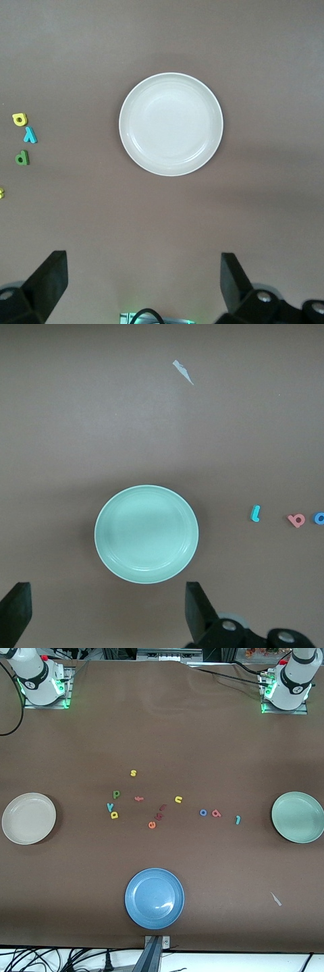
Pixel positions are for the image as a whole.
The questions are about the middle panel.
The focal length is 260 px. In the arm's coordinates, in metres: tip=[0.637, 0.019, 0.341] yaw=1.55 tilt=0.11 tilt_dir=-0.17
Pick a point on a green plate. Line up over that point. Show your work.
Green plate: pixel (146, 533)
Spot straight below the gripper: (123, 485)
Offset right in the image ~ 0.045 m
Offset up in the image ~ -0.094 m
Image right, in the arm's axes = (cos(yaw), sin(yaw)) = (cos(1.55), sin(1.55)) = (0.021, 1.000)
Image up, in the arm's axes = (-sin(yaw), cos(yaw)) = (-1.000, 0.021)
Move = offset right * image right + offset up * image up = 0.045 * (0.021, 1.000) + (-0.094) * (-1.000, 0.021) = (0.095, 0.043) m
Goal = tip + move = (0.637, 0.019) + (0.095, 0.043) = (0.732, 0.062) m
Distance to move = sqrt(0.095**2 + 0.043**2) = 0.104 m
Lined up before moving (within 0.02 m)? 0.104 >= 0.02, so no
